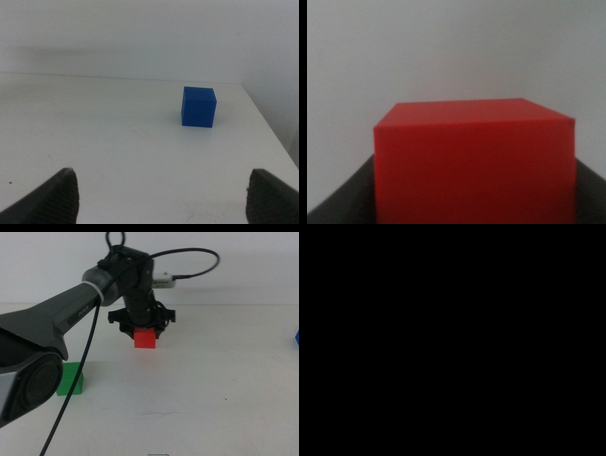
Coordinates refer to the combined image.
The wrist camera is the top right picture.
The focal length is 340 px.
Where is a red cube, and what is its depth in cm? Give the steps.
Pixel: (475, 160)
Opposite edges: (374, 161), (575, 161)
Apparent size = 575 - 374 = 201 px
Real size ~ 5.6 cm
Distance = focal length * real size / apparent size = 340 * 5.6 / 201 = 9.5 cm
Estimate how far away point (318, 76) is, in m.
0.169
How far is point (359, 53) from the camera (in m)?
0.170
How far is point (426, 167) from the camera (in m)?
0.093
